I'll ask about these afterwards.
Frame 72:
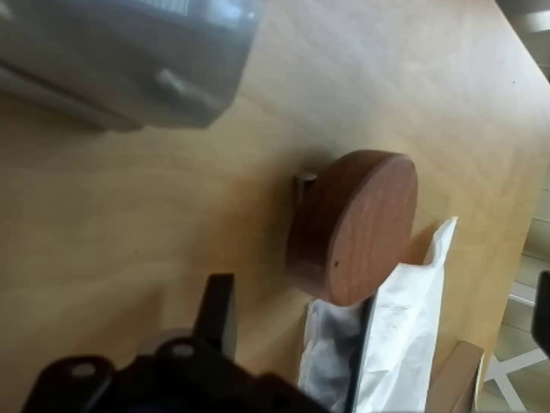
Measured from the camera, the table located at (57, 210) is 12.4 cm away.
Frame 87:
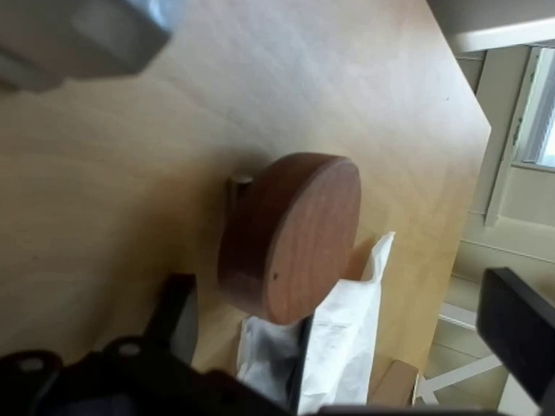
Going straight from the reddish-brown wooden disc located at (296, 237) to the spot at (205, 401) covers 7.9 cm.
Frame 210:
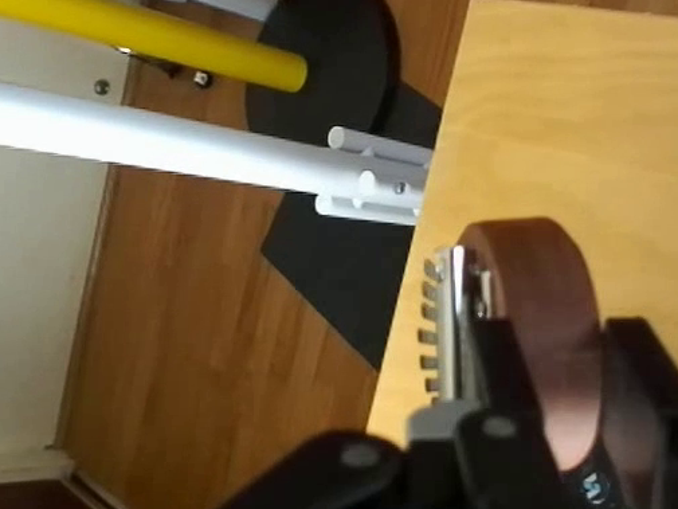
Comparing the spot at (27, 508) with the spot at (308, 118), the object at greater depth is the spot at (27, 508).
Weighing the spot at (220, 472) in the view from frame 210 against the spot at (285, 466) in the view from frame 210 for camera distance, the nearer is the spot at (285, 466) in the view from frame 210.
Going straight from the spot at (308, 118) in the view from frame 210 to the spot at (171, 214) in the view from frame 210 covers 50.3 cm.
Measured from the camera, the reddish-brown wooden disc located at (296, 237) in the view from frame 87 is 16.1 cm away.
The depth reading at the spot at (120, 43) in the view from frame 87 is 7.0 cm.
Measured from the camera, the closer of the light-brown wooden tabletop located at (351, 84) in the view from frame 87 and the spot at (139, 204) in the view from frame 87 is the spot at (139, 204) in the view from frame 87.
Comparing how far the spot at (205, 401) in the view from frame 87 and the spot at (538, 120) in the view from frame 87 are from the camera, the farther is the spot at (538, 120) in the view from frame 87.
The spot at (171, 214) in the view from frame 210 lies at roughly 204.0 cm from the camera.
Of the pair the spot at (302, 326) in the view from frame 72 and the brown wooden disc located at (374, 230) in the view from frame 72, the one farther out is the spot at (302, 326) in the view from frame 72.
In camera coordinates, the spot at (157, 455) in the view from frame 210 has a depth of 201.9 cm.
